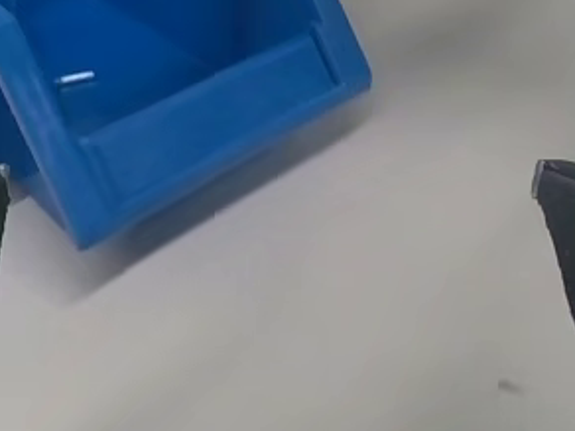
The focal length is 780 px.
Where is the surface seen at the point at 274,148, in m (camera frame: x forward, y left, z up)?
(0.284, 0.005, 0.025)

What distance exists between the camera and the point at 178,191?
227mm

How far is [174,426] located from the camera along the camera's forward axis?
20.1 centimetres

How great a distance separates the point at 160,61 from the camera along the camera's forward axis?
0.315 m

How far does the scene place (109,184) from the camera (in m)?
0.214

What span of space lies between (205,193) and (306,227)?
1.42 inches

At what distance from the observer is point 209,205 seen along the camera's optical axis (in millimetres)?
261

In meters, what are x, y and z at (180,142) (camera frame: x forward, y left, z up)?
(0.228, 0.032, 0.022)

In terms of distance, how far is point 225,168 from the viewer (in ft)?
0.780

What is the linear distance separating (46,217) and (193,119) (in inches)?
2.46

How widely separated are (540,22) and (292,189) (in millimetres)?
171

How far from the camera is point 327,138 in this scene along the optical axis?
0.950ft

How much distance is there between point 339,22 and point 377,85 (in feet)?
0.187

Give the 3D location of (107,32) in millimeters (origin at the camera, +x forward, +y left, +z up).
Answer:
(328, 78, 80)

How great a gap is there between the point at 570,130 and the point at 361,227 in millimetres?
102

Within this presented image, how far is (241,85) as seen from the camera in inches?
9.51

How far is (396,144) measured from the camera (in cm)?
29.1
